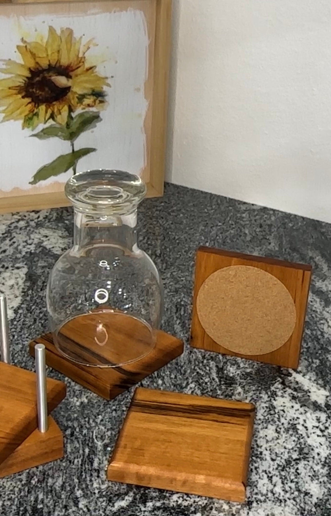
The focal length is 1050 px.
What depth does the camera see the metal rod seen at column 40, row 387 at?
About 76.6 centimeters
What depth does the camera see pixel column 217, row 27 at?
About 115.7 centimeters
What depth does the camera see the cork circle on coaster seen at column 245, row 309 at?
About 88.4 centimeters
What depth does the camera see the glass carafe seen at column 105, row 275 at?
About 91.6 centimeters
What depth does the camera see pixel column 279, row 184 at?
About 120.3 centimeters
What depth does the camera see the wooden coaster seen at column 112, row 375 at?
About 85.7 centimeters
